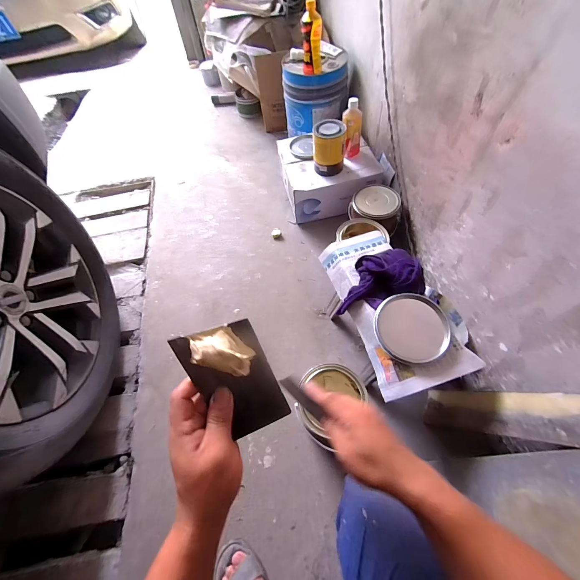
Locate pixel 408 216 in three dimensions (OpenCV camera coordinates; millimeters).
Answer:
(398, -248, 919)

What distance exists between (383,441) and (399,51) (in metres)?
1.024

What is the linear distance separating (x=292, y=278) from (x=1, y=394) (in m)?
0.764

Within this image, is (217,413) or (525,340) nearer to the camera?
(217,413)

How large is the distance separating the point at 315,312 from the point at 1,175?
85.8cm

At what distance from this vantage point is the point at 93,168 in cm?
147.4

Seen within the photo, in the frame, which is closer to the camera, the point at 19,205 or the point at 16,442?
the point at 16,442

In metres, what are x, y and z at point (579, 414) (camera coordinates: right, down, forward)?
(0.469, 0.203, 0.443)

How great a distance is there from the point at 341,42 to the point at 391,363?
140.2 cm

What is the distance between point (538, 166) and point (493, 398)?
45.9 cm

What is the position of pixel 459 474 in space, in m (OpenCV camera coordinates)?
(0.370, 0.403, 0.596)

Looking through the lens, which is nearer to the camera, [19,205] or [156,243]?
[19,205]

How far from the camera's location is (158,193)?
129.0cm

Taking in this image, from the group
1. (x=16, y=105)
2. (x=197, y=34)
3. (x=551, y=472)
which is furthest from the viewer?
(x=197, y=34)

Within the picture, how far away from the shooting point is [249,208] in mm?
1183

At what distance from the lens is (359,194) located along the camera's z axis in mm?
937

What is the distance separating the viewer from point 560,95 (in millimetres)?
415

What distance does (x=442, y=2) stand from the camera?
60.8 cm

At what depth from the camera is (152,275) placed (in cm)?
104.8

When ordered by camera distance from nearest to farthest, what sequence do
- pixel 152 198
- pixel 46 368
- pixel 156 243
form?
1. pixel 46 368
2. pixel 156 243
3. pixel 152 198

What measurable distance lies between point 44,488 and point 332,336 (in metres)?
0.842

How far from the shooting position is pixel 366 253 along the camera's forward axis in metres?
0.692

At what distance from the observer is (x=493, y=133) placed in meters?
0.546
